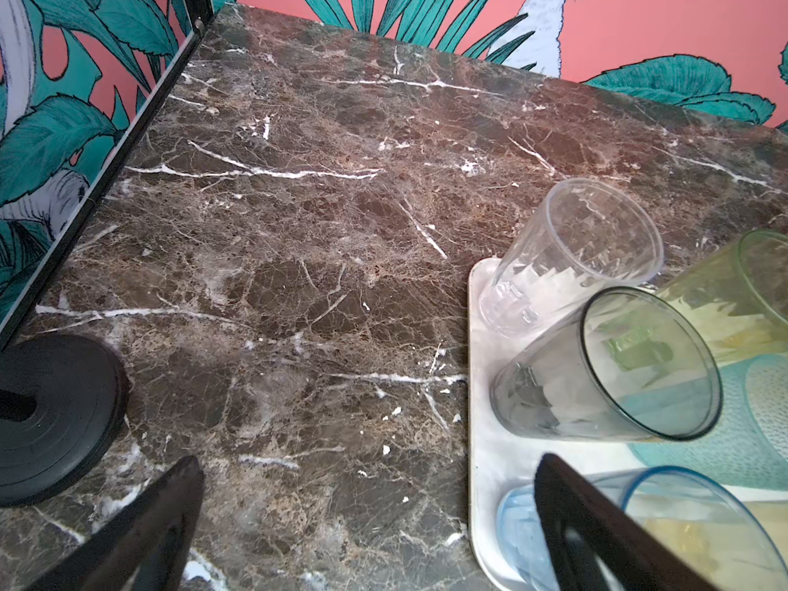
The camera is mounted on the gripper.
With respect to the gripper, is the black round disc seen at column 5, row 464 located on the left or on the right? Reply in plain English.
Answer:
Horizontally, the black round disc is offset from the gripper to the left.
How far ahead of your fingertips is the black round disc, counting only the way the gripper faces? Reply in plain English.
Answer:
The approach depth from the fingertips to the black round disc is about 92 mm.
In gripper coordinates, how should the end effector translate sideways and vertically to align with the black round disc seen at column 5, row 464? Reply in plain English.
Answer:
In the gripper frame, pointing the fingers straight at the black round disc seen at column 5, row 464 calls for a shift of 248 mm left and 122 mm down.
